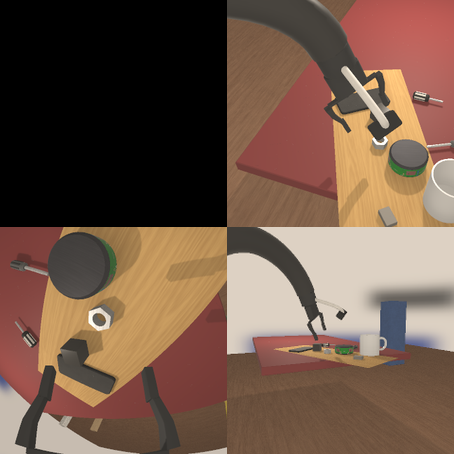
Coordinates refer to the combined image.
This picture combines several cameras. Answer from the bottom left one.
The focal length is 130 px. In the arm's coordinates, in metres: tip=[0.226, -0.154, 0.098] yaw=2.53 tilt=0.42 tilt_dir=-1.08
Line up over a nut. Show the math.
Nut: pixel (98, 322)
Going straight down, the gripper lands at: (120, 329)
Gap right in the image ≈ -0.032 m
Gap up in the image ≈ 0.009 m
Image right, in the arm's axes = (cos(yaw), sin(yaw)) = (cos(2.53), sin(2.53)) = (-0.819, 0.574)
Image up, in the arm's axes = (-sin(yaw), cos(yaw)) = (-0.574, -0.819)
Move = gap right × image right + gap up × image up = -0.032 × (-0.819, 0.574) + 0.009 × (-0.574, -0.819) = (0.021, -0.026) m
Goal = tip + move = (0.226, -0.154) + (0.021, -0.026) = (0.247, -0.180) m
Length of the move = √(0.021² + (-0.026)²) = 0.033 m
Lined up to begin with (within 0.02 m)? 0.033 ≥ 0.02, so no
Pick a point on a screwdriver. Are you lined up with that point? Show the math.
Screwdriver: pixel (24, 267)
Going straight down, the gripper lands at: (120, 329)
Gap right in the image ≈ -0.171 m
Gap up in the image ≈ 0.103 m
Image right, in the arm's axes = (cos(yaw), sin(yaw)) = (cos(2.53), sin(2.53)) = (-0.819, 0.574)
Image up, in the arm's axes = (-sin(yaw), cos(yaw)) = (-0.574, -0.819)
Move = gap right × image right + gap up × image up = -0.171 × (-0.819, 0.574) + 0.103 × (-0.574, -0.819) = (0.081, -0.183) m
Goal = tip + move = (0.226, -0.154) + (0.081, -0.183) = (0.307, -0.337) m
Length of the move = √(0.081² + (-0.183)²) = 0.200 m
Lined up (within 0.02 m)? 0.200 ≥ 0.02, so no
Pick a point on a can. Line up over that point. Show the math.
Can: pixel (81, 265)
Going straight down, the gripper lands at: (120, 329)
Gap right in the image ≈ -0.042 m
Gap up in the image ≈ 0.093 m
Image right, in the arm's axes = (cos(yaw), sin(yaw)) = (cos(2.53), sin(2.53)) = (-0.819, 0.574)
Image up, in the arm's axes = (-sin(yaw), cos(yaw)) = (-0.574, -0.819)
Move = gap right × image right + gap up × image up = -0.042 × (-0.819, 0.574) + 0.093 × (-0.574, -0.819) = (-0.019, -0.100) m
Goal = tip + move = (0.226, -0.154) + (-0.019, -0.100) = (0.207, -0.254) m
Length of the move = √((-0.019)² + (-0.100)²) = 0.102 m
Lined up to begin with (within 0.02 m)? 0.102 ≥ 0.02, so no
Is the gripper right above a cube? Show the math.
Cube: pixel (75, 352)
Going straight down, the gripper lands at: (120, 329)
Gap right in the image ≈ -0.062 m
Gap up in the image ≈ -0.037 m
Image right, in the arm's axes = (cos(yaw), sin(yaw)) = (cos(2.53), sin(2.53)) = (-0.819, 0.574)
Image up, in the arm's axes = (-sin(yaw), cos(yaw)) = (-0.574, -0.819)
Move = gap right × image right + gap up × image up = -0.062 × (-0.819, 0.574) + (-0.037) × (-0.574, -0.819) = (0.072, -0.005) m
Goal = tip + move = (0.226, -0.154) + (0.072, -0.005) = (0.298, -0.159) m
Length of the move = √(0.072² + (-0.005)²) = 0.072 m
Lined up (within 0.02 m)? 0.072 ≥ 0.02, so no
